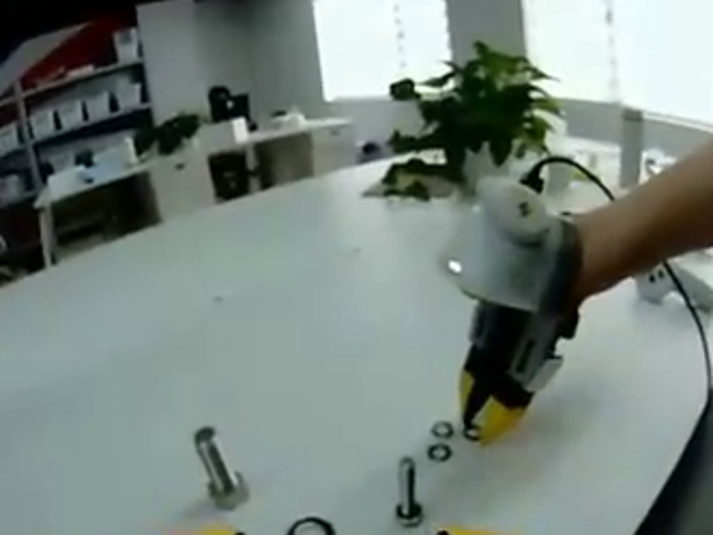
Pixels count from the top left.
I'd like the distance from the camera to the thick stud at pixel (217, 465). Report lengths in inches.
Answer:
11.6in
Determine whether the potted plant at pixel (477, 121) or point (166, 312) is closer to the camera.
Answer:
Point (166, 312)
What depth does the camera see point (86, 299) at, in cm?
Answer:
72.8cm
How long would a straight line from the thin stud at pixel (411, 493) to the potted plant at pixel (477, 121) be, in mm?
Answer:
814mm
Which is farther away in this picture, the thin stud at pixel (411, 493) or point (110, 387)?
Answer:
Point (110, 387)
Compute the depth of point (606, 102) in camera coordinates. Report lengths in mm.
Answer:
2185mm
